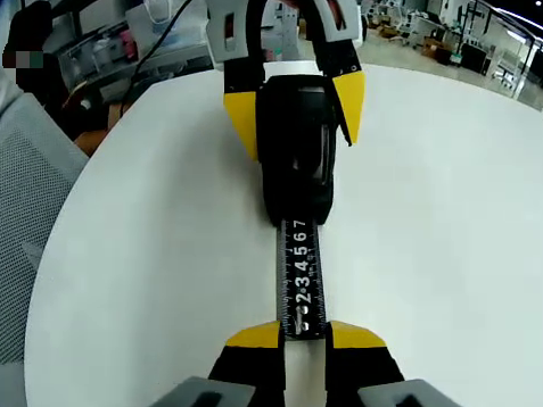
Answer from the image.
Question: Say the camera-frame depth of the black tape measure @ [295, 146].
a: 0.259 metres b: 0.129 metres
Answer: b

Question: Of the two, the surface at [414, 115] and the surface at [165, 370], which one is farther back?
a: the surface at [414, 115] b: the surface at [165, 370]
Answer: a

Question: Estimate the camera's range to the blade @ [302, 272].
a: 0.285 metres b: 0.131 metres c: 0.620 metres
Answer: b

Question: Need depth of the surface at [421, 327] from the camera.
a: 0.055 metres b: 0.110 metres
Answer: b

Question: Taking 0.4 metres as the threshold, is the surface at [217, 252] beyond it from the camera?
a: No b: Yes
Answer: a

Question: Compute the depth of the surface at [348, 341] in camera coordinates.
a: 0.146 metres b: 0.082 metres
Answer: b

